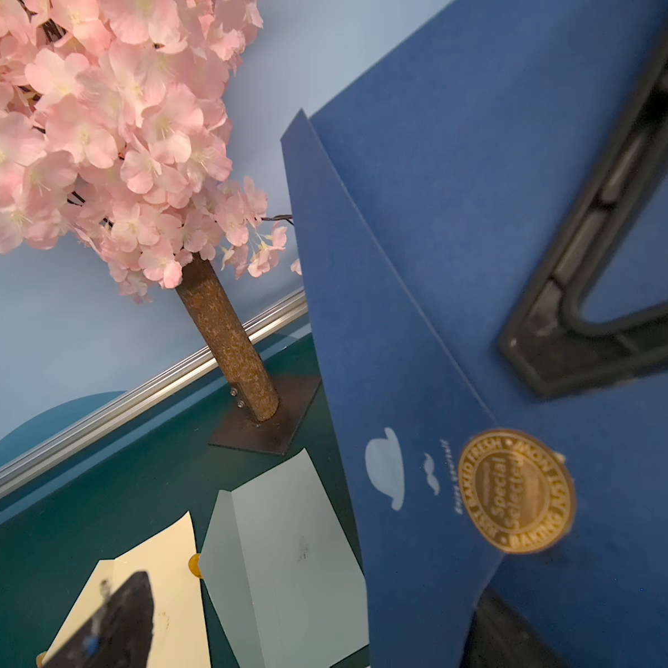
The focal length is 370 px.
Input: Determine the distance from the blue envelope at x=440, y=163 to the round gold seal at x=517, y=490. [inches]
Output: They're about 2.8 in apart.
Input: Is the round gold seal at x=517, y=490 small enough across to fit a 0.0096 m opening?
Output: No.
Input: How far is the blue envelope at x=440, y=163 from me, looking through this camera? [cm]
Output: The camera is 8.9 cm from the blue envelope at x=440, y=163.
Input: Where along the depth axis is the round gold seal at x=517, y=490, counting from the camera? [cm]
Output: I'd say 7.4 cm.
